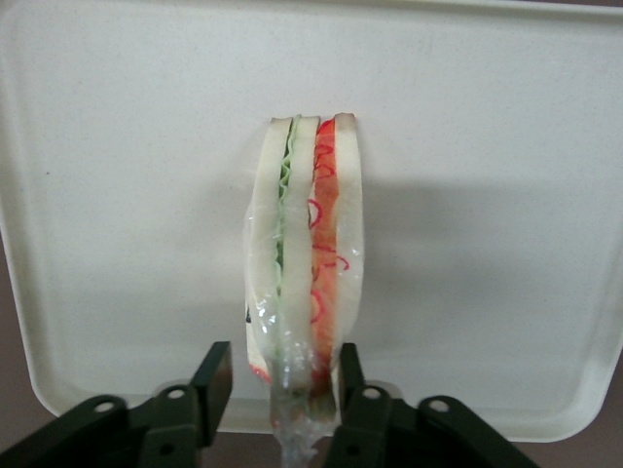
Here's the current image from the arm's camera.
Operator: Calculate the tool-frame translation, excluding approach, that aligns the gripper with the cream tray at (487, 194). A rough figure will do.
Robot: right: 11cm, then up: 7cm
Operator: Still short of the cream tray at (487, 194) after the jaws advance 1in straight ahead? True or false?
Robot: true
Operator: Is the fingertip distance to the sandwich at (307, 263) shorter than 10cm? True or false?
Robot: true
